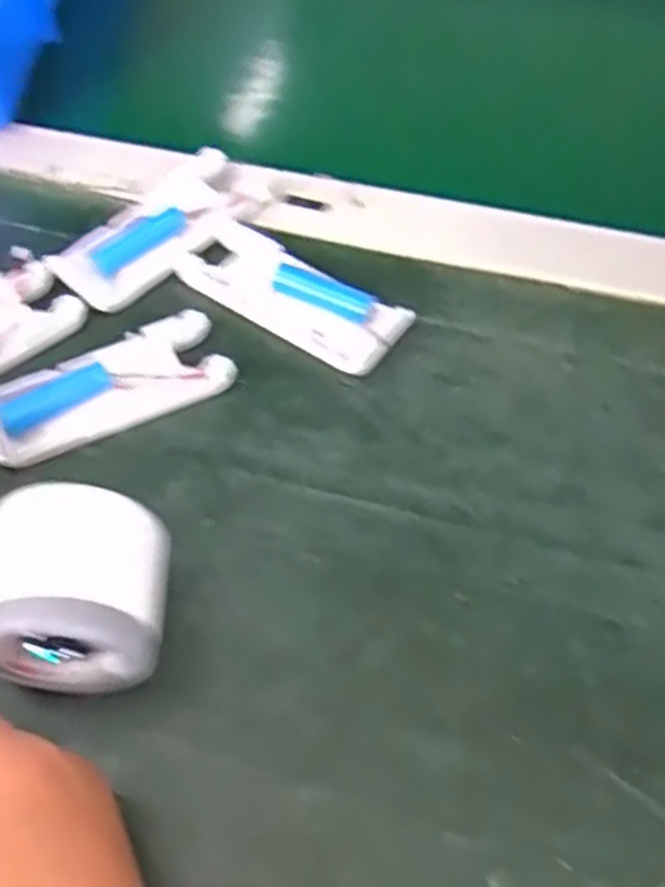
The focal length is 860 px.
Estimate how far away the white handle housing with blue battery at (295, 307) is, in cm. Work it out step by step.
Edge pixels: (180, 256), (381, 360)
True size ≈ 10.4 cm
Apparent size = sqrt((381 - 180)^2 + (360 - 256)^2) = 226 px
Distance = focal length * true size / apparent size = 860 * 10.4 / 226 = 39.6 cm
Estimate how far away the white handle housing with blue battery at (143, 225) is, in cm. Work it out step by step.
Edge pixels: (67, 288), (235, 171)
True size ≈ 9.9 cm
Apparent size = sqrt((235 - 67)^2 + (288 - 171)^2) = 205 px
Distance = focal length * true size / apparent size = 860 * 9.9 / 205 = 41.5 cm
